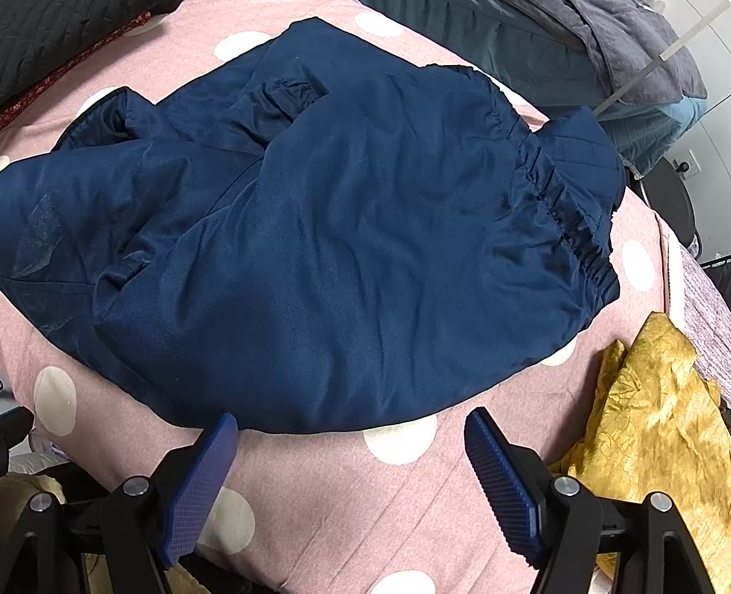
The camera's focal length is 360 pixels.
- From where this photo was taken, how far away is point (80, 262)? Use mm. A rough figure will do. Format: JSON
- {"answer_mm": 182}
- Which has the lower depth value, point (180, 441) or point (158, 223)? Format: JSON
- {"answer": "point (158, 223)"}
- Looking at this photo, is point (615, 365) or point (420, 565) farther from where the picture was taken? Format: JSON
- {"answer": "point (615, 365)"}
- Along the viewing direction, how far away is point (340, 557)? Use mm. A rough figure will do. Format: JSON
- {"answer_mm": 289}
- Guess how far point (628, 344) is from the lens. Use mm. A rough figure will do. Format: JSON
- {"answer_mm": 399}
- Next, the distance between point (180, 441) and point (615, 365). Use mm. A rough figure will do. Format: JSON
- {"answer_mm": 476}
